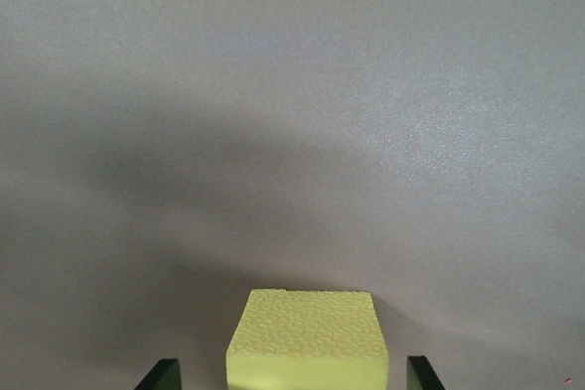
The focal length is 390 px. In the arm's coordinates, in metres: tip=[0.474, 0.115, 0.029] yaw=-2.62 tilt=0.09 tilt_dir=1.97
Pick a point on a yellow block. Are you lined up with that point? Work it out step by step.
Yellow block: at (308, 355)
Where the gripper would land: (294, 363)
Offset right in the image ~ 0.007 m
Offset up in the image ~ 0.017 m
Image right, in the arm's axes = (cos(yaw), sin(yaw)) = (cos(-2.62), sin(-2.62)) = (-0.867, -0.498)
Image up, in the arm's axes = (-sin(yaw), cos(yaw)) = (0.498, -0.867)
Move = offset right * image right + offset up * image up = 0.007 * (-0.867, -0.498) + 0.017 * (0.498, -0.867) = (0.002, -0.018) m
Goal = tip + move = (0.474, 0.115) + (0.002, -0.018) = (0.476, 0.097) m
Distance to move = sqrt(0.002**2 + (-0.018)**2) = 0.018 m
Lined up (within 0.02 m)? 0.018 < 0.02, so yes
